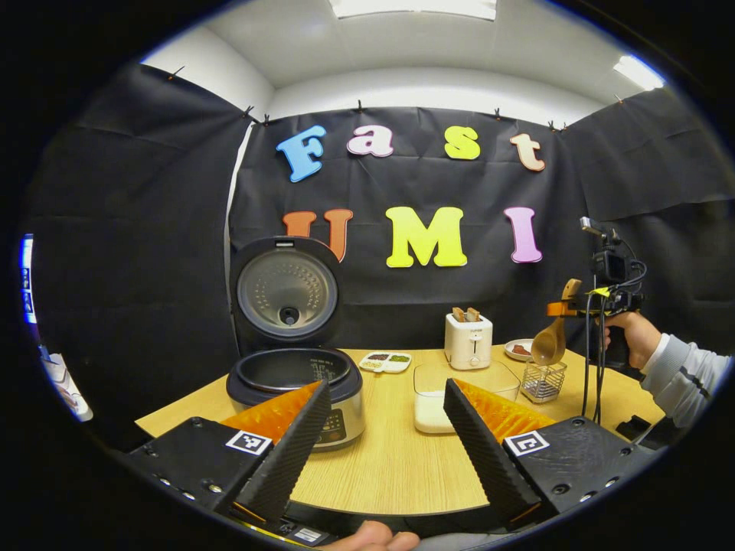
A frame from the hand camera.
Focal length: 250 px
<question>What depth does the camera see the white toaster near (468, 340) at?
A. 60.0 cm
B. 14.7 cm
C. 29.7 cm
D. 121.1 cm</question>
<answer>A</answer>
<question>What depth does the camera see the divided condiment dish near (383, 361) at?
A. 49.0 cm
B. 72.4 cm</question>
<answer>B</answer>
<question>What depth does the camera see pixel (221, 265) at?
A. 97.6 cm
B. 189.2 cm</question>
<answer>A</answer>
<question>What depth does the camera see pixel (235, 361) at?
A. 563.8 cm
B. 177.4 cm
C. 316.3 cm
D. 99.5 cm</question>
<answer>D</answer>
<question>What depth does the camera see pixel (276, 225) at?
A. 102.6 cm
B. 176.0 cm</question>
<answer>A</answer>
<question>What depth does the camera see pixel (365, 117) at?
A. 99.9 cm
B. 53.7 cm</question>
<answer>A</answer>
